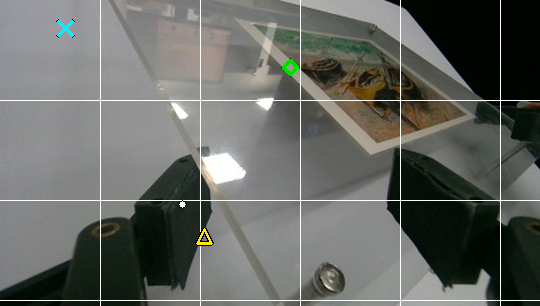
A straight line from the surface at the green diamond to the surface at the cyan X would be 12.7 cm long.
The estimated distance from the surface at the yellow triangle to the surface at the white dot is 6.4 cm.
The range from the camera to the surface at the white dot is 7.0 cm.
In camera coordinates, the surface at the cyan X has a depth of 14.8 cm.
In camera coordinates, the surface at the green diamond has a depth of 17.4 cm.
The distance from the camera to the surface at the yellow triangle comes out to 12.9 cm.
